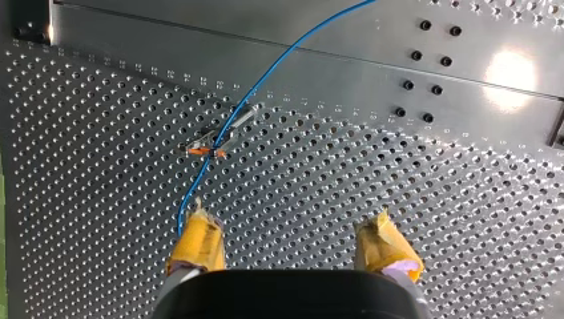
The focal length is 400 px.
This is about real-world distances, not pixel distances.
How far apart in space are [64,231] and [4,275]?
0.153 m

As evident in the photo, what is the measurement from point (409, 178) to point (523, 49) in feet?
0.569

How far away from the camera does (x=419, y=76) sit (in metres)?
0.425

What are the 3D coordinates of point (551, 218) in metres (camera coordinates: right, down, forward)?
(0.302, 0.054, 0.453)

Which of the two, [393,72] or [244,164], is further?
[244,164]

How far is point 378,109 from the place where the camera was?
445mm

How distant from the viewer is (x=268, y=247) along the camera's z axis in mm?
529

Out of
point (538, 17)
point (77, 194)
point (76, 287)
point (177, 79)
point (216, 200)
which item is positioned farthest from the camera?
point (76, 287)

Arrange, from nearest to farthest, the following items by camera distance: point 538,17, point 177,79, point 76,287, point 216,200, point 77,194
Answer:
point 538,17, point 177,79, point 216,200, point 77,194, point 76,287

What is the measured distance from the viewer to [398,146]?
455 mm

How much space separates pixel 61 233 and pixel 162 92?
27.0 cm

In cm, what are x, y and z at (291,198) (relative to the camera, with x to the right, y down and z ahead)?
(1.0, 3.5, 49.8)

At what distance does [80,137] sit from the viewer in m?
0.520

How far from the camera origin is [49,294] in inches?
24.43

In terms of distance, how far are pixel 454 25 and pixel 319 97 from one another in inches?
5.99

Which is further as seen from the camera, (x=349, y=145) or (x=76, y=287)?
(x=76, y=287)

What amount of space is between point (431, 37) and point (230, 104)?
0.751 feet

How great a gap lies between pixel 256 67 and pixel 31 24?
0.896ft

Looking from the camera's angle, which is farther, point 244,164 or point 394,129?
point 244,164

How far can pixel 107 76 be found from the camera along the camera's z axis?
0.484 m

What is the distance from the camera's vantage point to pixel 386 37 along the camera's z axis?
418 millimetres

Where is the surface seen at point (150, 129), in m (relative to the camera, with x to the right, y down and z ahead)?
(-0.165, -0.051, 0.498)

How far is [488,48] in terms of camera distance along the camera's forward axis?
406 millimetres
